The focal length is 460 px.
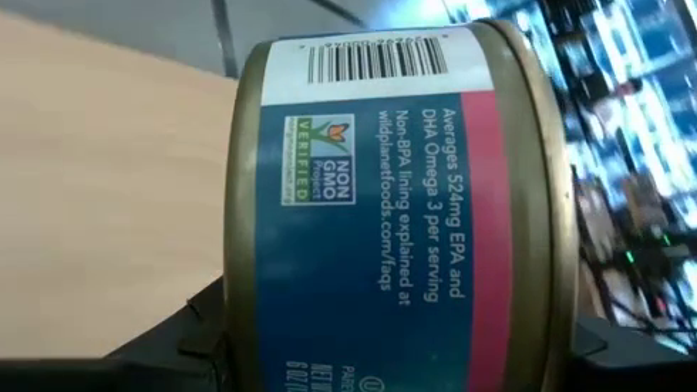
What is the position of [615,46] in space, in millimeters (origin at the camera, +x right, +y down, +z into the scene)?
(1897, -1073, 3382)

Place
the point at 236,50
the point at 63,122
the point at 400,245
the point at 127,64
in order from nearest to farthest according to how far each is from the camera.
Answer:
the point at 400,245
the point at 63,122
the point at 127,64
the point at 236,50

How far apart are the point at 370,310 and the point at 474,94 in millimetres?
34

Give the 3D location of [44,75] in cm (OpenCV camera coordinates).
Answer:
(-13.3, -5.3, 19.1)

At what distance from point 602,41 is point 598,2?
280 millimetres

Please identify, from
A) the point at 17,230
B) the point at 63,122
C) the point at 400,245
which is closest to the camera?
the point at 400,245

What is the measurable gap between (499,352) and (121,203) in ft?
0.62

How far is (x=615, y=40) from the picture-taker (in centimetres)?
337.3

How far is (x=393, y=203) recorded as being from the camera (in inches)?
2.43

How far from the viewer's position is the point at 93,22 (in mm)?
1123

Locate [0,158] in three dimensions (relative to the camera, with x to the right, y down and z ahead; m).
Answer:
(-0.135, -0.015, 0.168)

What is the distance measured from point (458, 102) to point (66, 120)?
0.625ft

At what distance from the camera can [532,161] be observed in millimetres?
63

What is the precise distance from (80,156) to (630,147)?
3751 mm

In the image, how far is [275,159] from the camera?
0.07 meters

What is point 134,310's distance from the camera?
19.5cm

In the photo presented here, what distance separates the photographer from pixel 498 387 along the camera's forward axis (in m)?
0.07

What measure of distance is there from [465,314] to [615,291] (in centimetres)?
214.2

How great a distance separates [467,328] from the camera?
6.2 centimetres

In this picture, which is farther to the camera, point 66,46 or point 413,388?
point 66,46

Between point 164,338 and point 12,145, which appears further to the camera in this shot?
point 12,145

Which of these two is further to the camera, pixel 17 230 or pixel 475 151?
pixel 17 230

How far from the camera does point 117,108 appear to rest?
0.22 meters
